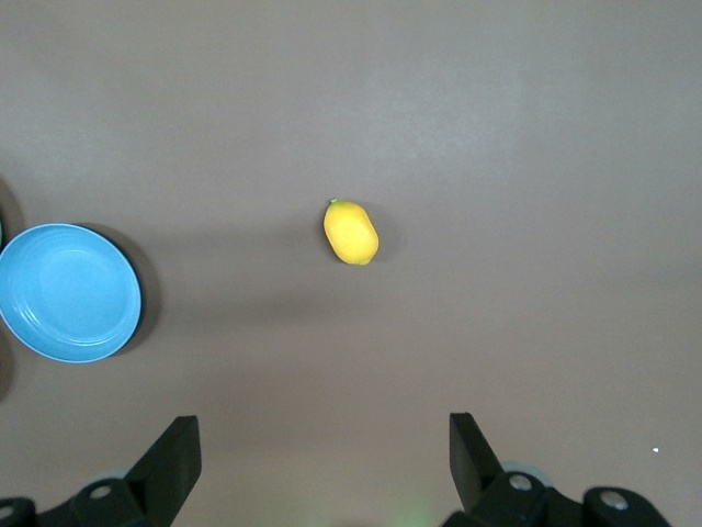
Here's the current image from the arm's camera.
**i need the depth for the spot at column 351, row 21**
528 millimetres

**Estimate how far from the lens the spot at column 550, row 303 is.**
605 millimetres

**How far does the camera sit from the spot at column 655, row 294?**
602 millimetres

**camera to the spot at column 646, row 447 distance pls**
654 millimetres

**How far away from the viewer does the spot at column 207, row 261 sit?**
592 millimetres

**If I'm looking through this camera, how far away is the spot at column 636, row 376?**
628 millimetres

**Tell me the distance from the viewpoint to the spot at column 371, row 283.**
599 millimetres

